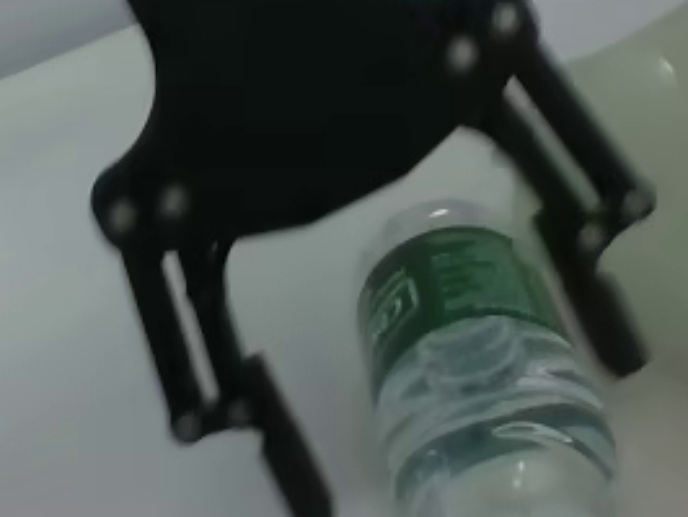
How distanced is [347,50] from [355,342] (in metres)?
0.26

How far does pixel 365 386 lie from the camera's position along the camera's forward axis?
51.2cm

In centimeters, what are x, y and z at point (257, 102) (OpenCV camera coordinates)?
(-1.6, -3.0, 29.4)

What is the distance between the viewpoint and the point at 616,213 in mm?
334

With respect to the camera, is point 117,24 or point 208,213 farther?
point 117,24

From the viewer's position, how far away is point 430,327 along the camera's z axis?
1.401 ft

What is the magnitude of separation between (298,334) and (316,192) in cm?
25.5

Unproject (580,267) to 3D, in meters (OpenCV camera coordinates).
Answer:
(0.052, 0.002, 0.348)

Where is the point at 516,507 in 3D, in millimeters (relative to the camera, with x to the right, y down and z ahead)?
(41, 59, 377)

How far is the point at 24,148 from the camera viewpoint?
768 mm

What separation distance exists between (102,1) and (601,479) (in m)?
0.58

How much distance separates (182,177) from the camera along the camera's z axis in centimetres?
30.4

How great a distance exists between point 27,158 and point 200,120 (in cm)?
47.9

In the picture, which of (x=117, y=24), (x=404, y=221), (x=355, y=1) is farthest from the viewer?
(x=117, y=24)

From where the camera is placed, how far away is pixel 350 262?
59.0cm

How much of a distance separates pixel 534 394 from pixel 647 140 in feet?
0.57

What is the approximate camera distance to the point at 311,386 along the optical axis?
524 mm

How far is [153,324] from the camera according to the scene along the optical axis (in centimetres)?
33.0

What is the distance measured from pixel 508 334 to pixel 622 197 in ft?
0.31

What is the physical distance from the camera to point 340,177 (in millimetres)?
301

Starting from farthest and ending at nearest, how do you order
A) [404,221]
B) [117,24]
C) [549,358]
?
[117,24]
[404,221]
[549,358]
